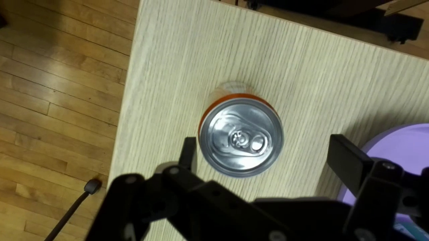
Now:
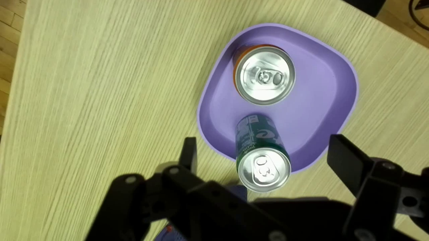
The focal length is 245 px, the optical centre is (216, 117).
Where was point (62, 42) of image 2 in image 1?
hidden
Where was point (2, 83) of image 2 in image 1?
[42, 171]
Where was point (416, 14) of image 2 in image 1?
out of view
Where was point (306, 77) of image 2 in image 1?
out of view
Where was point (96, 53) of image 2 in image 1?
hidden
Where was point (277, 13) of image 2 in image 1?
[407, 104]
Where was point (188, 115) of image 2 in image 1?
hidden
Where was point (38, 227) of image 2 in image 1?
out of view
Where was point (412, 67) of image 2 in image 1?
out of view
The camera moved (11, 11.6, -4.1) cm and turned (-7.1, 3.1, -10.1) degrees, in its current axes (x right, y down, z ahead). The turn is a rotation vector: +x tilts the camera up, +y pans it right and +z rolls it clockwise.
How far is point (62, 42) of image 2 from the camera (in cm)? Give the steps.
Match in image 1: hidden, so can't triangulate
Depth ≈ 31.9 cm
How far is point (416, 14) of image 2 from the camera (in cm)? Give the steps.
Match in image 1: out of view, so can't triangulate
Depth ≈ 91.3 cm
